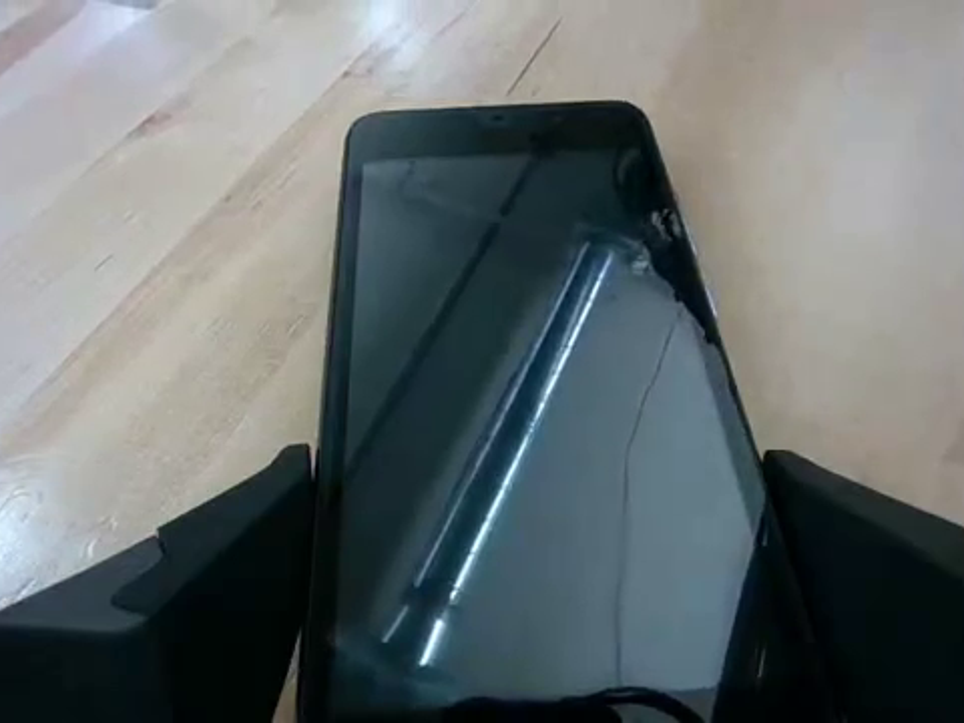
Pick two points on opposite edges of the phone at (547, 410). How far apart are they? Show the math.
Real size ≈ 6.3 cm
Edges: (323, 414), (740, 407)
Apparent size = √((740 - 323)² + (414 - 407)²) = 417 px
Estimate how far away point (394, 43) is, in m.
0.211
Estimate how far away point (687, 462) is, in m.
0.093
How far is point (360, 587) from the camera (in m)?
0.086
